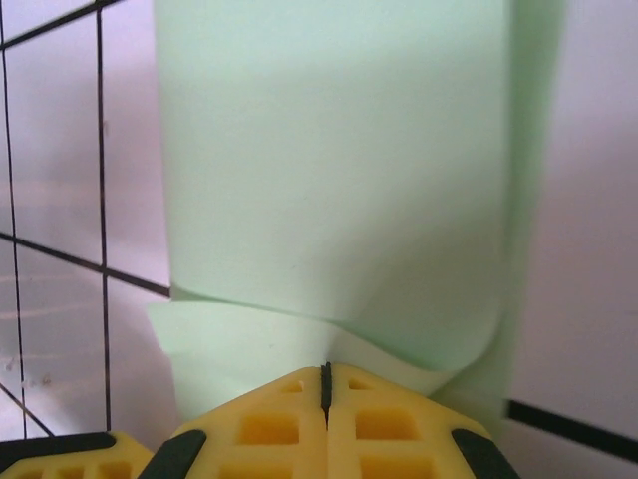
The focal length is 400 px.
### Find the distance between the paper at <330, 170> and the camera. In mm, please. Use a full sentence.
The z-distance from the camera to the paper at <330, 170> is 91 mm.

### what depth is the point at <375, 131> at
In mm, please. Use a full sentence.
The point at <375, 131> appears at a camera distance of 83 mm.

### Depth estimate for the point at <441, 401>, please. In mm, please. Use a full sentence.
The point at <441, 401> appears at a camera distance of 81 mm.

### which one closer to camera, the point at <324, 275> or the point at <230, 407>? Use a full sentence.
Out of the point at <324, 275> and the point at <230, 407>, closest to the camera is the point at <230, 407>.

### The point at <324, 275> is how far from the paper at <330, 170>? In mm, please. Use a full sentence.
The real-world distance between the paper at <330, 170> and the point at <324, 275> is approximately 25 mm.

